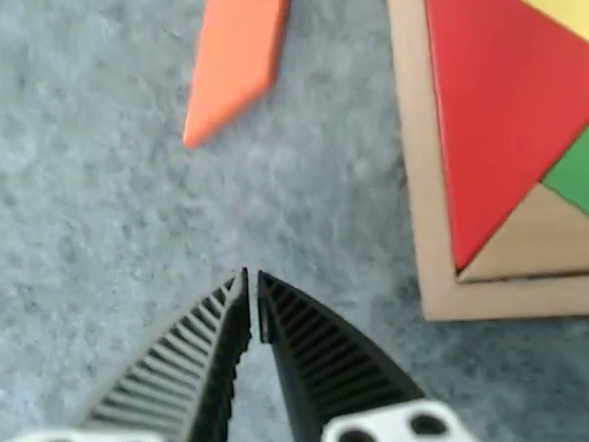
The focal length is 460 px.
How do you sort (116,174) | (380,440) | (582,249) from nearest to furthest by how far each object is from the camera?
(380,440) < (582,249) < (116,174)

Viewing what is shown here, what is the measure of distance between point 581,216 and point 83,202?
0.158m

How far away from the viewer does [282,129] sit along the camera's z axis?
148mm

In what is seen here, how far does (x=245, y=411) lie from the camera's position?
14.8 centimetres

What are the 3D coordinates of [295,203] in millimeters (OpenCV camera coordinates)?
(0, -6, 146)

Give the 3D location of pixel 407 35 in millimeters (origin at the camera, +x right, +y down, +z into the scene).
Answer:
(33, -54, 134)

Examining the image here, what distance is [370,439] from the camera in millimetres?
72

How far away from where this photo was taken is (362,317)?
14.0 centimetres

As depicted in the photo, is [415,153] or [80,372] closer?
[415,153]

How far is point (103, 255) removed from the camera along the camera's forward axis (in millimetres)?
162

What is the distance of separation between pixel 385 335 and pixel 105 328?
0.097 m

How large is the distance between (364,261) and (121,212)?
0.283 ft

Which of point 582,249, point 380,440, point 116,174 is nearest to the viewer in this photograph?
point 380,440

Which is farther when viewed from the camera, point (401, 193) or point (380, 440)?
point (401, 193)

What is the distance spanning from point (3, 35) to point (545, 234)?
202 mm

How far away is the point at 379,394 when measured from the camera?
0.086m

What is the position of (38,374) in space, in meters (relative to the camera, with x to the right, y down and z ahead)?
(-0.094, 0.056, 0.168)

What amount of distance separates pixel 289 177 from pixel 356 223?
26 millimetres

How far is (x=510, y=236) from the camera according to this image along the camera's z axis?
0.125 metres

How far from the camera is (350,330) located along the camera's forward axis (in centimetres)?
10.4

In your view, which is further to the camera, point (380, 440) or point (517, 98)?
point (517, 98)

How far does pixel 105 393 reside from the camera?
86 millimetres

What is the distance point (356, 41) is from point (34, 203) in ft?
0.420
